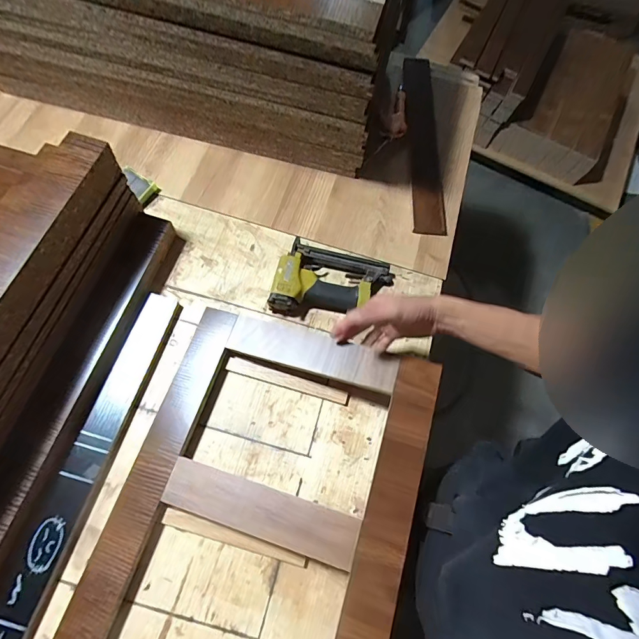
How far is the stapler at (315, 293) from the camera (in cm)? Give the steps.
Endpoints: (274, 276), (395, 276)
True span ~ 21.1 cm
Span in the image = 395 - 274 = 121 px
Focal length ~ 390 px
Depth = focal length * true span / span in the image = 390 * 21.1 / 121 = 68.0 cm
